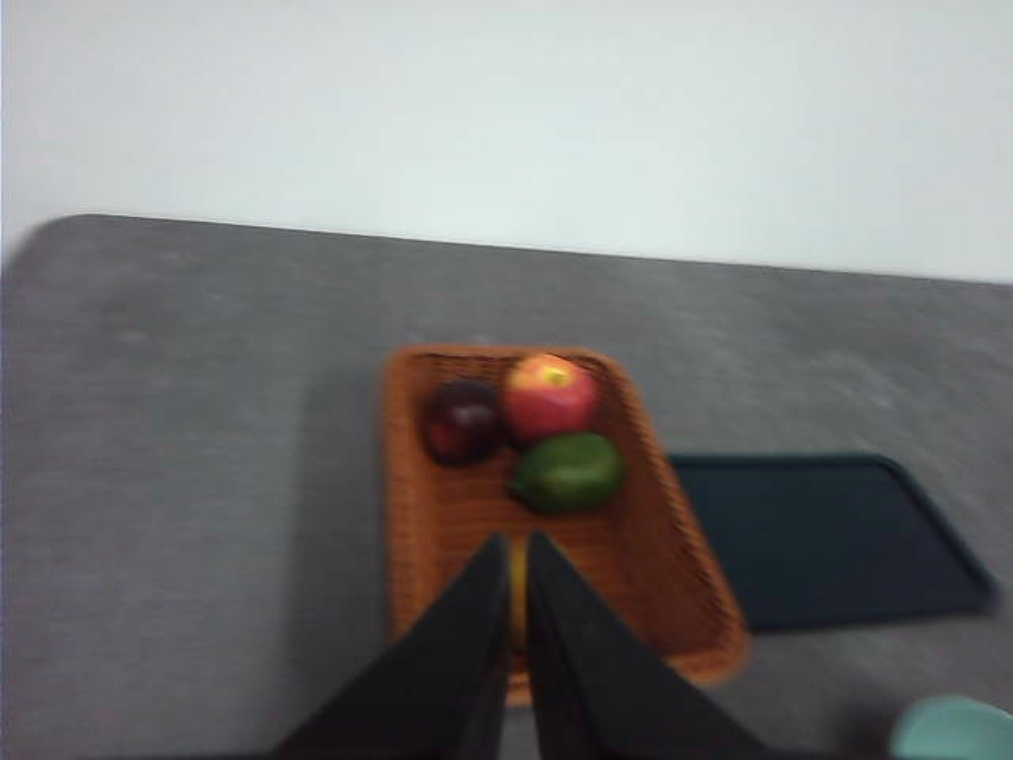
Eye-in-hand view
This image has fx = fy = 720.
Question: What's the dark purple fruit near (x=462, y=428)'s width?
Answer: 2.3 inches.

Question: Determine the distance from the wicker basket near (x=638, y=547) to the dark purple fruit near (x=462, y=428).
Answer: 5.7 inches.

